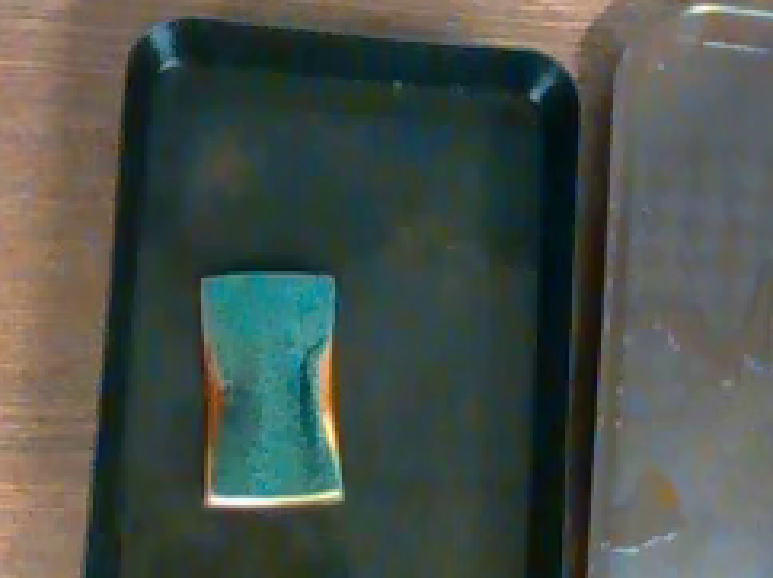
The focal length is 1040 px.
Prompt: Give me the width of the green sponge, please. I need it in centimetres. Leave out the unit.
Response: 4.9

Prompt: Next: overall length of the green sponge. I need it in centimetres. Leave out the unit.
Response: 9.5

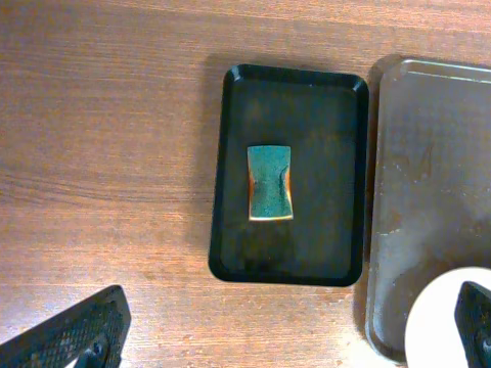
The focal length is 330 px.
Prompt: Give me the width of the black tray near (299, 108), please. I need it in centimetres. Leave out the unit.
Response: 19.9

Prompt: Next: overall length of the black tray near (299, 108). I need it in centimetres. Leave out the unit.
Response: 28.1

